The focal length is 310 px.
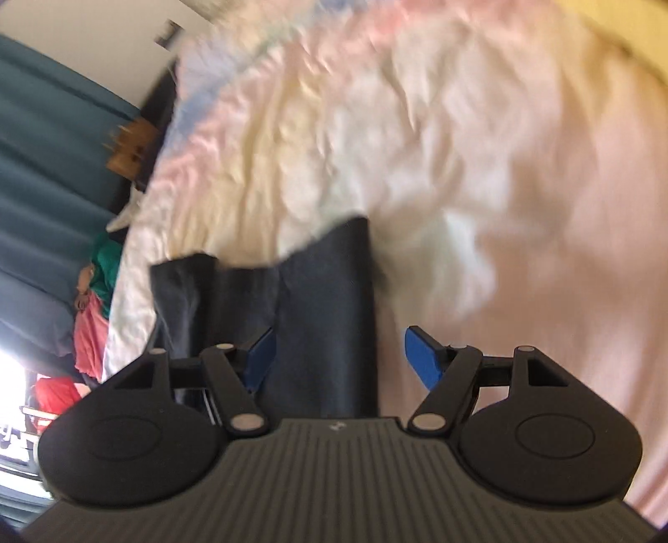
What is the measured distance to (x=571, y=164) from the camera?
130mm

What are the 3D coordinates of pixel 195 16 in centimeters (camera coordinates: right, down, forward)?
(-60.3, -101.5, 87.2)

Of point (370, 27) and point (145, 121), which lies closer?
point (370, 27)

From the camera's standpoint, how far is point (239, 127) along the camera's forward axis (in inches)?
17.06

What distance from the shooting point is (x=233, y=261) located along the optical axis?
0.328 meters

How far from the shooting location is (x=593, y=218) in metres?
0.118

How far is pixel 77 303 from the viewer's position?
3.644 ft

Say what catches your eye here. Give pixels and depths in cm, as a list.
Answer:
- bed [459, 146]: 18.5 cm

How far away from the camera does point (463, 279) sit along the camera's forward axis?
158 millimetres

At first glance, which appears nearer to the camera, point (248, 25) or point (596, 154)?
point (596, 154)

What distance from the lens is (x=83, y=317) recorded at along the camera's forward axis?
105.1cm

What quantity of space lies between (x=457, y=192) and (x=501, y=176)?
0.030 metres

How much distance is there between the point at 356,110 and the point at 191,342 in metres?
0.283

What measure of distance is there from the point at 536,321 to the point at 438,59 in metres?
0.220

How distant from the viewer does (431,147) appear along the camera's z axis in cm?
20.1

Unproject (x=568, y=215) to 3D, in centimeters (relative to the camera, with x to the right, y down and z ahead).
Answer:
(11.6, -2.4, 12.8)

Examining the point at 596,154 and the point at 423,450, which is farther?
the point at 596,154

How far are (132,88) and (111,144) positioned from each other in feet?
1.120
